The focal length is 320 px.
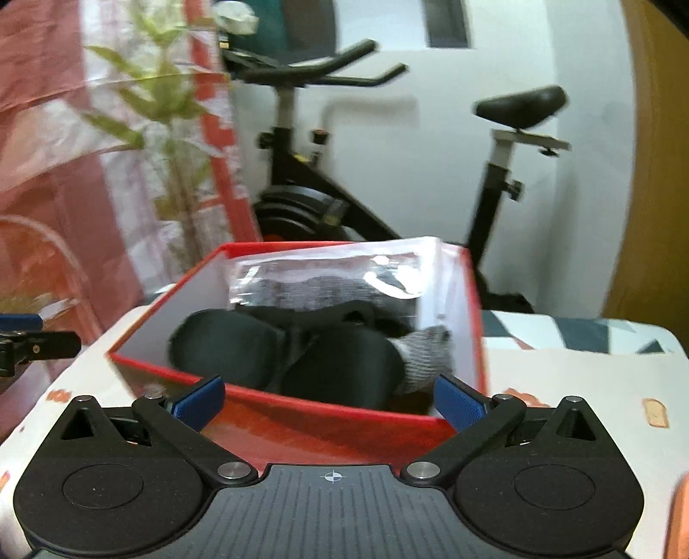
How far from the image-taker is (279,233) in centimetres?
94.8

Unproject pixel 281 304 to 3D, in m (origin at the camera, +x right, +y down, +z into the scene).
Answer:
(-0.055, 0.005, 0.356)

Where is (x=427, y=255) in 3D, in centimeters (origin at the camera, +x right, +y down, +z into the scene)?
(9.6, -4.5, 31.1)

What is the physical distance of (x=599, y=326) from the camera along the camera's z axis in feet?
1.157

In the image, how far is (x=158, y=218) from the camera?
0.569 meters

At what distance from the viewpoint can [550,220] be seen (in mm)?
878

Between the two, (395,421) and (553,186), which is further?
(553,186)

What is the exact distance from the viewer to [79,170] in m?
0.380

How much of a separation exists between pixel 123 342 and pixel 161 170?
44.9 cm

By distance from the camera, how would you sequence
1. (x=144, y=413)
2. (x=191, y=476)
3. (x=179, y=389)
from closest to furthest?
(x=191, y=476) < (x=144, y=413) < (x=179, y=389)

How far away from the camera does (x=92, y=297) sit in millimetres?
454

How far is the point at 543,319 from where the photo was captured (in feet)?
1.298

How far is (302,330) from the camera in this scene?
0.932 feet

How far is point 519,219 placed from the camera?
92.9 centimetres

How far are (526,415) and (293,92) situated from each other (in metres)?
0.879

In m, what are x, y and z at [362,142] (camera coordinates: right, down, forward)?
(0.105, -0.531, 0.985)

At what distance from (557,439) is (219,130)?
0.818 metres

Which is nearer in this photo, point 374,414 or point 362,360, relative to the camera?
point 374,414

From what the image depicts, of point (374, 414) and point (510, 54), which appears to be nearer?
point (374, 414)

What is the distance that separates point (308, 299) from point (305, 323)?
0.199ft

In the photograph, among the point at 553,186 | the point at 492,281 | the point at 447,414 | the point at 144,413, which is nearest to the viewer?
the point at 144,413

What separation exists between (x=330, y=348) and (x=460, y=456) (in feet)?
0.598
